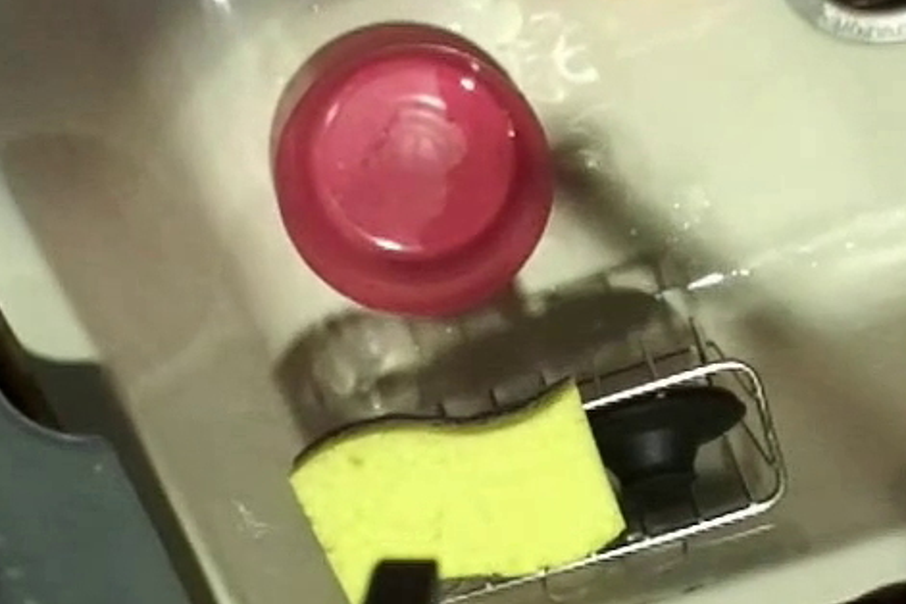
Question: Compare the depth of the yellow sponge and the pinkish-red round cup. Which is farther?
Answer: pinkish-red round cup

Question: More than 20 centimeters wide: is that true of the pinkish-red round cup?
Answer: No

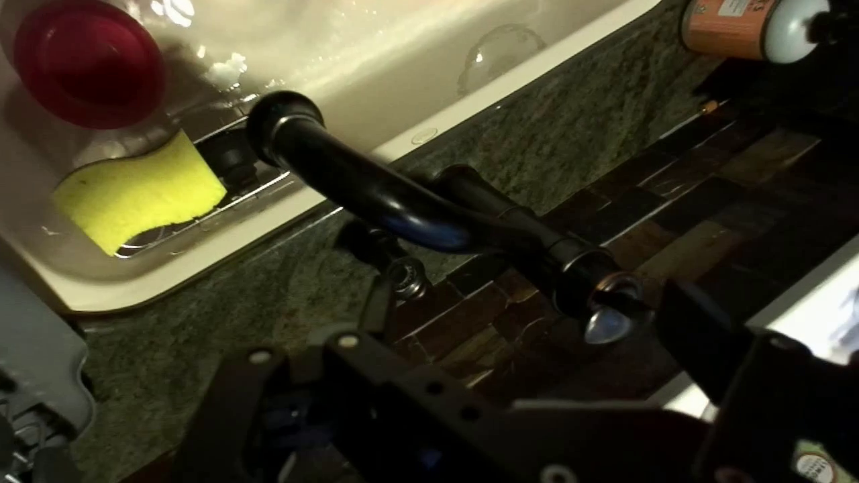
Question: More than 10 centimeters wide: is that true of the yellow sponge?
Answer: No

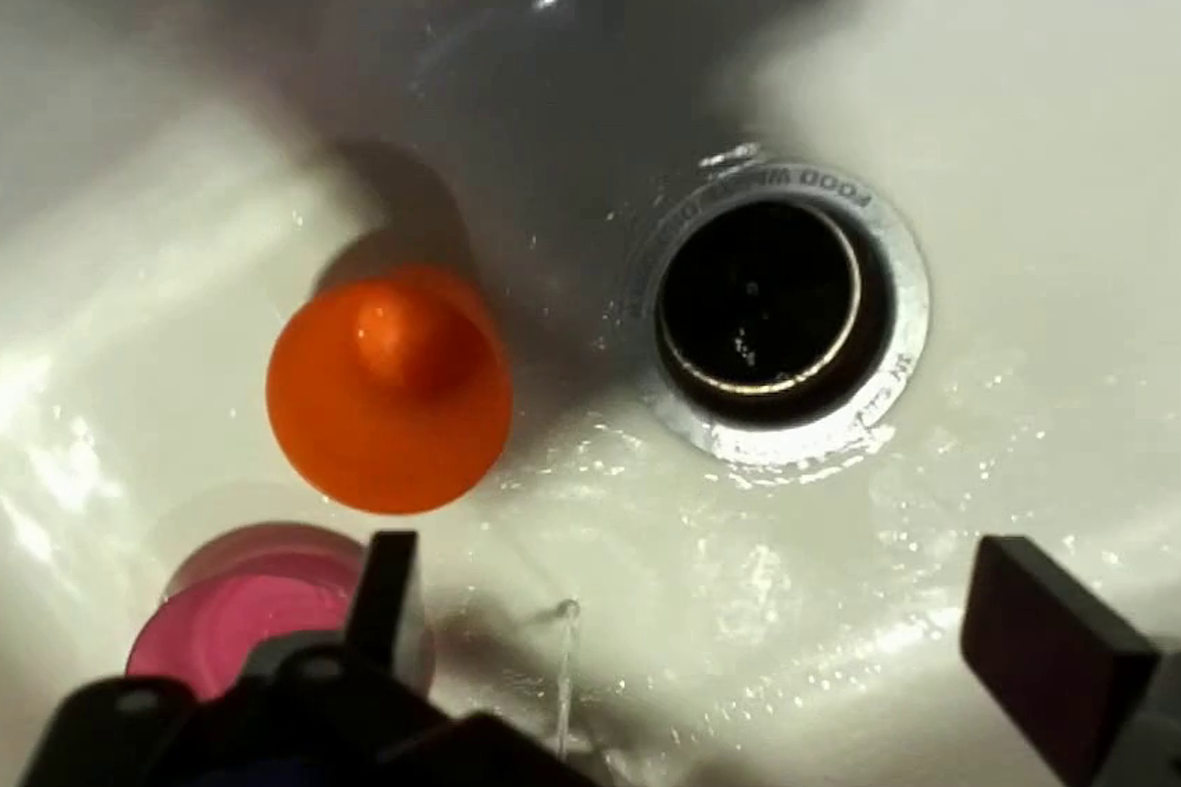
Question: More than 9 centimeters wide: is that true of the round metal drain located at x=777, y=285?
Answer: Yes

